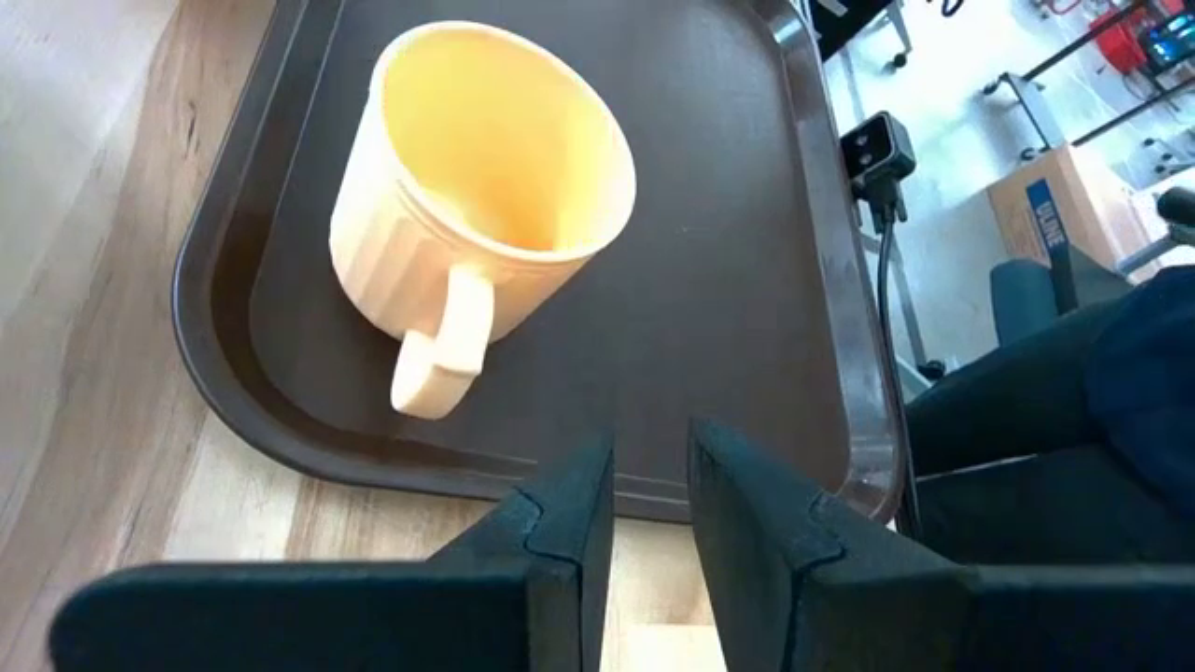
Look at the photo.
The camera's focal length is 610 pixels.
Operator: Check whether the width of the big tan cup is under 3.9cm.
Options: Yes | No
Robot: No
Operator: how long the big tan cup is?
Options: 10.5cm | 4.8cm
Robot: 10.5cm
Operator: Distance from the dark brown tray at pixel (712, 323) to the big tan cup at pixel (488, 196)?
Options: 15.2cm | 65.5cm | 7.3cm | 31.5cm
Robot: 15.2cm
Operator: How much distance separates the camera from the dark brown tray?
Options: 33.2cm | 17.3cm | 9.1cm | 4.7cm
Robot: 33.2cm
